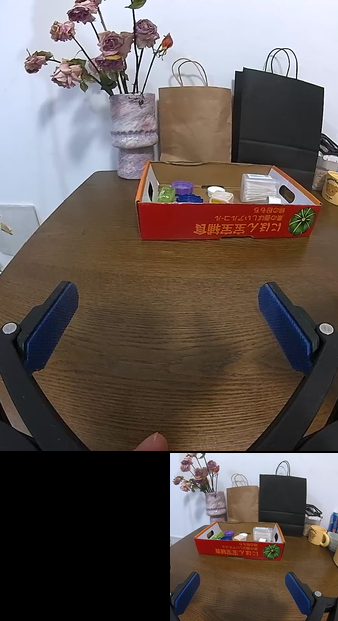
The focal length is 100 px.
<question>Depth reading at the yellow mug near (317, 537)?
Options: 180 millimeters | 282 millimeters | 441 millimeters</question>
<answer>441 millimeters</answer>
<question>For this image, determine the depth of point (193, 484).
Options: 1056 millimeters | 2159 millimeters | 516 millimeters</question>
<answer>516 millimeters</answer>
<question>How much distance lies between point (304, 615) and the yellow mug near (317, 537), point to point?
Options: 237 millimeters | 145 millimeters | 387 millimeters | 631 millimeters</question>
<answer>387 millimeters</answer>
